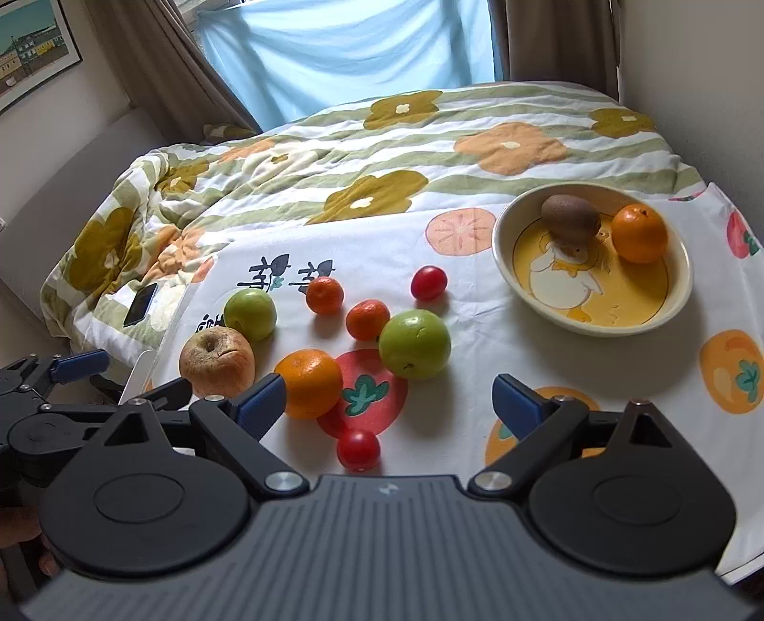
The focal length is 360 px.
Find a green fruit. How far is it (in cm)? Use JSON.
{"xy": [415, 341], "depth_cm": 25.1}
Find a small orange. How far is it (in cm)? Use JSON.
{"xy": [311, 374], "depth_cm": 25.7}
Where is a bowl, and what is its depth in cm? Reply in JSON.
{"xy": [638, 298], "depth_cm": 26.1}
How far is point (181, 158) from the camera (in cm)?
126.6
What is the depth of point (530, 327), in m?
0.28
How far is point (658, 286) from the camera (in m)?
0.26
